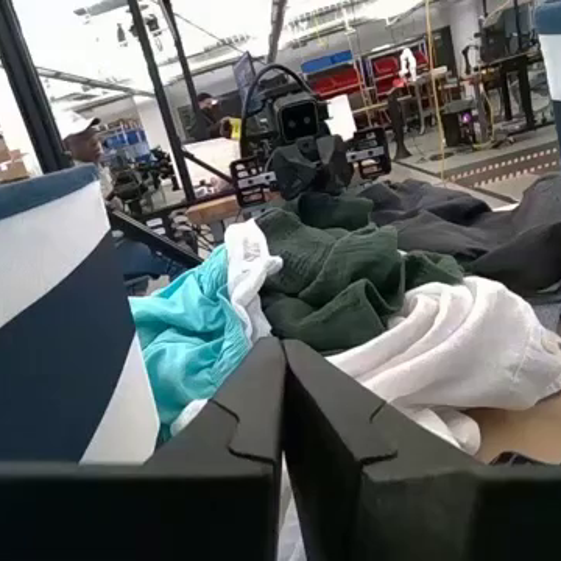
> Give the horizontal offset in the image from the fingertips to the turquoise cloth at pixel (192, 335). Roughly is fine.
left by 0.05 metres
> Is the dark green garment at pixel (351, 281) still farther away than 0.5 metres along the line the tool tip is pointing?
no
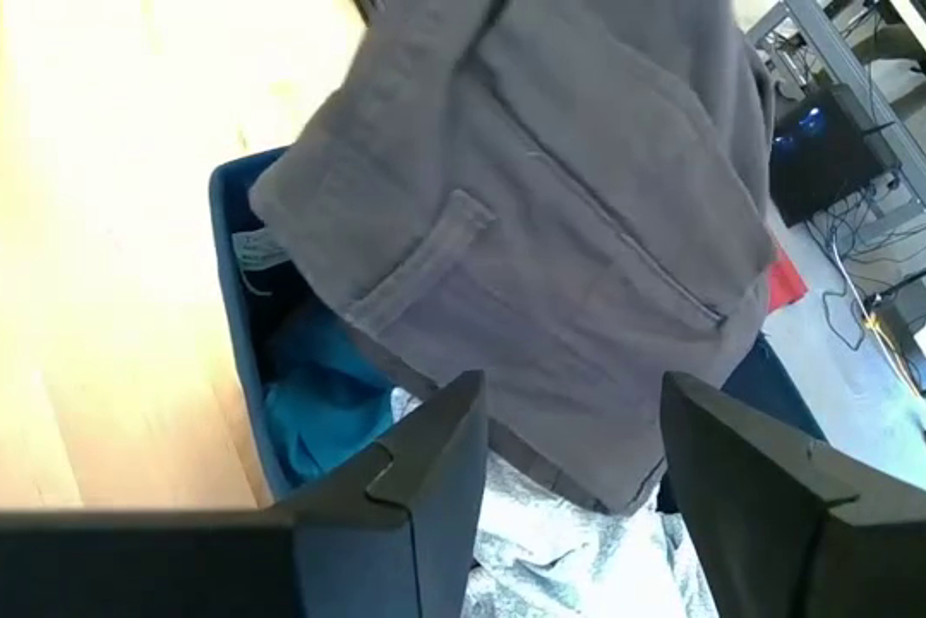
> Give the horizontal offset in the image from the fingertips to the turquoise garment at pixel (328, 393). Roughly is fine.
left by 0.12 metres
> Is the turquoise garment still farther away than 0.42 metres along the line the tool tip is pointing?
no
